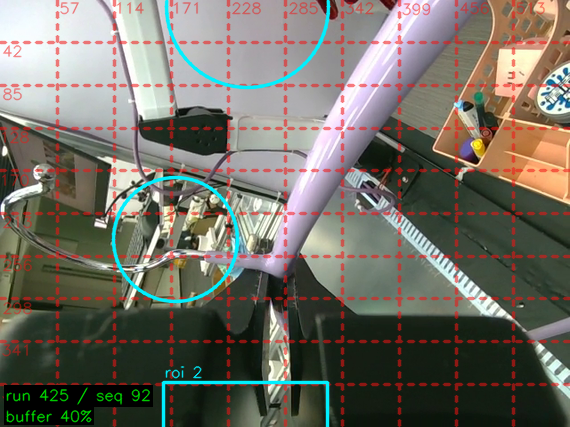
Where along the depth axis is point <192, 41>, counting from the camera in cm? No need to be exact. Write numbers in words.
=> Seventy-eight centimetres
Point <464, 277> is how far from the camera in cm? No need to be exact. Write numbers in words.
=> Forty-nine centimetres
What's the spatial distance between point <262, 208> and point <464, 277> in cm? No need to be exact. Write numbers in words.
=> Seventy-nine centimetres
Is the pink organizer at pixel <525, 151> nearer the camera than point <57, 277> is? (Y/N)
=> Y
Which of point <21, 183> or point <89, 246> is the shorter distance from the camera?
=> Point <21, 183>
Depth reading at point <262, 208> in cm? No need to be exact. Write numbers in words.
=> One hundred twenty centimetres
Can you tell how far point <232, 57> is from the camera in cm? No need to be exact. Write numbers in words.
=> Eighty-one centimetres
